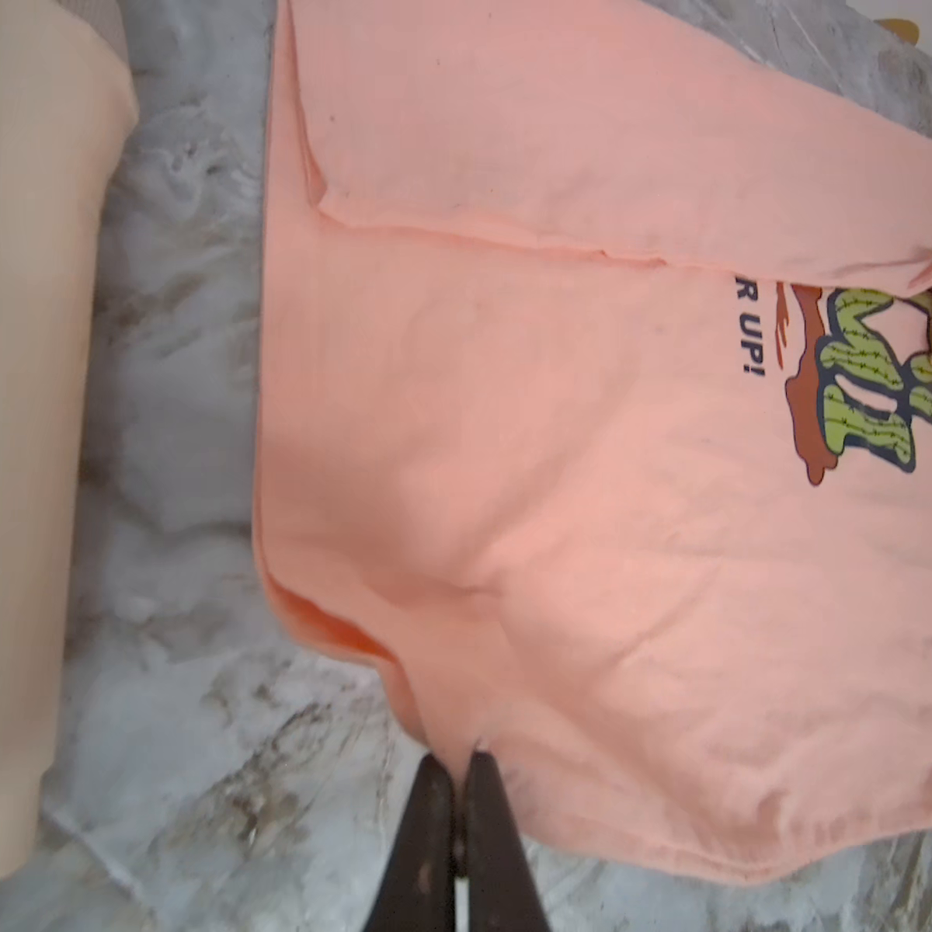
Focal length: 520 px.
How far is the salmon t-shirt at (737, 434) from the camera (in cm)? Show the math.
Physical size: about 38.1 cm
Edge pixels: (737, 53), (737, 880)
Size in the image = 880 - 53 = 827 px
Distance from the camera = focal length * physical size / size in the image = 520 * 38.1 / 827 = 24.0 cm
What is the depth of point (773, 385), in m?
0.263
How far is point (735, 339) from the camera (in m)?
0.260
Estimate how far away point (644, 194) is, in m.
0.255
